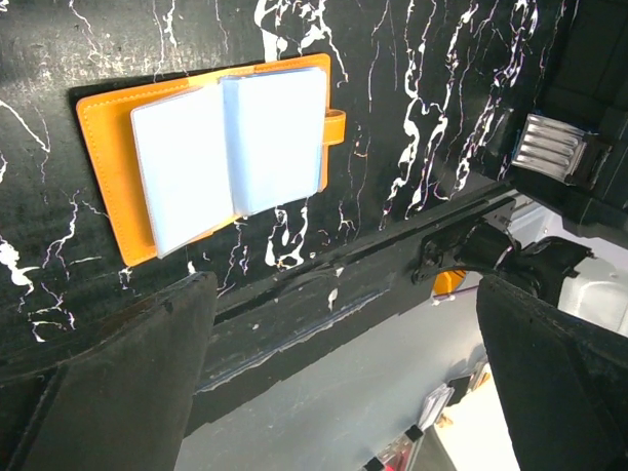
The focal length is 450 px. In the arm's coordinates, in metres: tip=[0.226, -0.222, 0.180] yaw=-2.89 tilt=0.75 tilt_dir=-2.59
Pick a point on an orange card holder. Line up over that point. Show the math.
Orange card holder: pixel (104, 109)
Where the gripper would land: (167, 136)
Offset right in the image: about -0.022 m
Offset up in the image: about 0.017 m
Image right, in the arm's axes = (cos(yaw), sin(yaw)) = (cos(-2.89), sin(-2.89)) = (-0.969, -0.249)
Image up, in the arm's axes = (-sin(yaw), cos(yaw)) = (0.249, -0.969)
Move = offset right * image right + offset up * image up = -0.022 * (-0.969, -0.249) + 0.017 * (0.249, -0.969) = (0.026, -0.011) m
Goal = tip + move = (0.226, -0.222) + (0.026, -0.011) = (0.252, -0.233) m
Distance to move = sqrt(0.026^2 + (-0.011)^2) = 0.028 m
Lined up before the move (within 0.02 m)? 0.028 >= 0.02, so no
